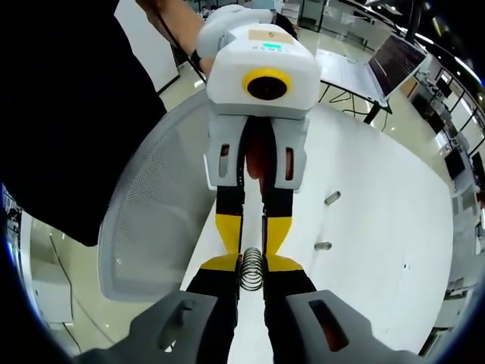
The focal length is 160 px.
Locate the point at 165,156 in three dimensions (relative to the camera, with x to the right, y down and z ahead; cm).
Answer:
(-15.8, -5.5, 27.2)

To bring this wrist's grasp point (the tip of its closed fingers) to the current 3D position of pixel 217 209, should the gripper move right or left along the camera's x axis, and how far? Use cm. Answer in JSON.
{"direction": "left", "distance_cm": 2.8}

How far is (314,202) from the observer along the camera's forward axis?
342 mm

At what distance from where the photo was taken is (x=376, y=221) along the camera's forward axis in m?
0.318

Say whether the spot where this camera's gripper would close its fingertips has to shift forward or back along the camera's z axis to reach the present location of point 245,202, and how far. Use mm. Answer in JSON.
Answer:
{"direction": "forward", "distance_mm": 216}

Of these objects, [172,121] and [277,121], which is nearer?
[277,121]

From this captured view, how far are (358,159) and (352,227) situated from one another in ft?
0.686

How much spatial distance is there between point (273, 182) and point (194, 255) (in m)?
0.262

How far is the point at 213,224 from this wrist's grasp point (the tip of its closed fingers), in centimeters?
21.3

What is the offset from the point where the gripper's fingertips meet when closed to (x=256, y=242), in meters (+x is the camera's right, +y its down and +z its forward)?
(0.011, 0.052, 0.183)

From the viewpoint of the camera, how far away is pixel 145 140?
0.733 ft

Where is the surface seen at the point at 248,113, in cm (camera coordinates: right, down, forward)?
(0.0, -5.5, 11.4)

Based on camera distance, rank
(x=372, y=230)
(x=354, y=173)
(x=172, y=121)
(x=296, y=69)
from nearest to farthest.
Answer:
(x=296, y=69)
(x=172, y=121)
(x=372, y=230)
(x=354, y=173)

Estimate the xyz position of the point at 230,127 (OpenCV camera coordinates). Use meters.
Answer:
(-0.015, -0.046, 0.122)

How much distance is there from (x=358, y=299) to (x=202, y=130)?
1.761 feet

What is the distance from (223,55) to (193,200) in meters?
0.354

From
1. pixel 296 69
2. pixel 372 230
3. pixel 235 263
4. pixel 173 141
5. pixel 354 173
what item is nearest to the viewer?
pixel 296 69

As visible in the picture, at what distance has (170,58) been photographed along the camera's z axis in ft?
4.912

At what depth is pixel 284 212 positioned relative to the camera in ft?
0.403

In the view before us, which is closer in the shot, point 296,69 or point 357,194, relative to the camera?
point 296,69

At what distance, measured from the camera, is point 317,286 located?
0.266 meters

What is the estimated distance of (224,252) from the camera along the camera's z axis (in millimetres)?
300

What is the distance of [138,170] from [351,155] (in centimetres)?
52.2

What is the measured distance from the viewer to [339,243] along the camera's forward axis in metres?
0.302

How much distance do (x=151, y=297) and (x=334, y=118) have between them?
0.695m

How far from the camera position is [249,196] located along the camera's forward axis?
34.8cm

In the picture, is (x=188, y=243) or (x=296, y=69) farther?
(x=188, y=243)
